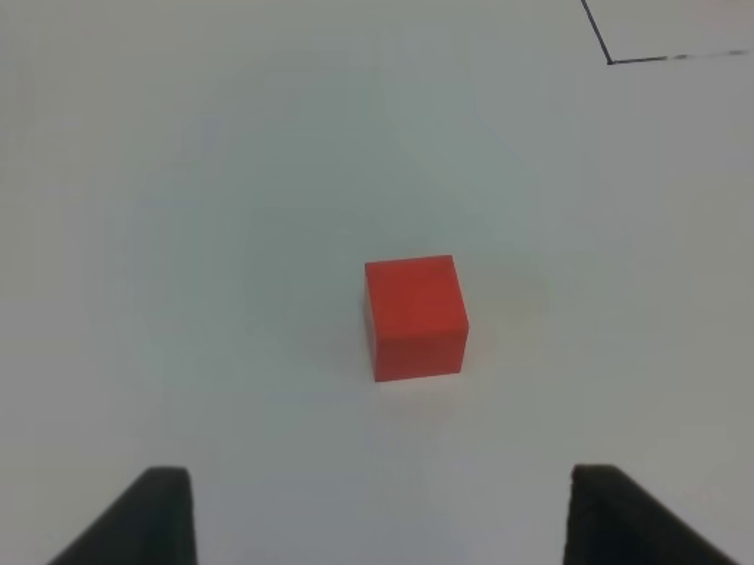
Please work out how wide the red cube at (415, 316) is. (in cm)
4.0cm
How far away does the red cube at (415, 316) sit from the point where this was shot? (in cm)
35.2cm
